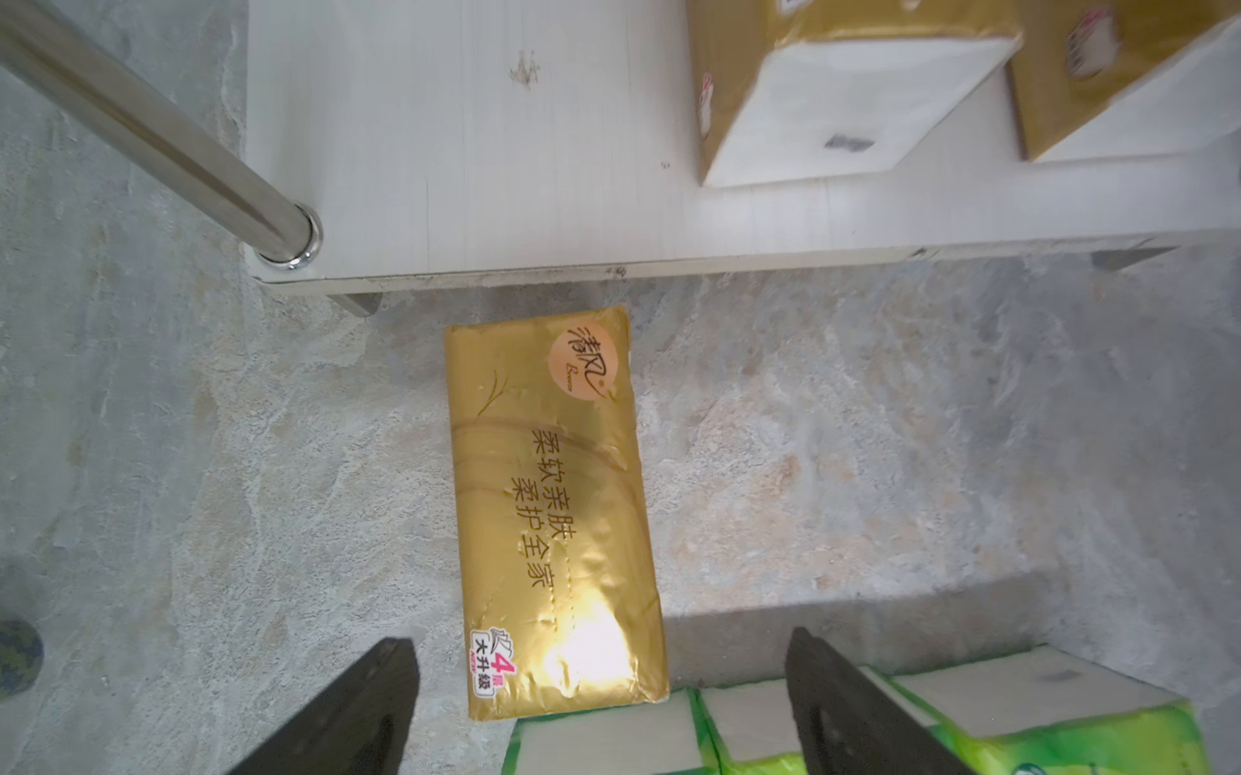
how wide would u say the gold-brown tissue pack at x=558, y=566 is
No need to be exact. Around 8cm
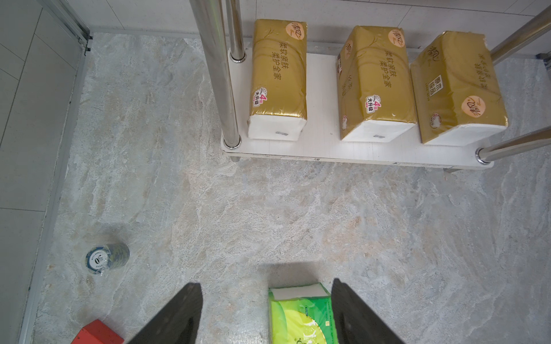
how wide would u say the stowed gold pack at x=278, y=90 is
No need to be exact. Around 8cm
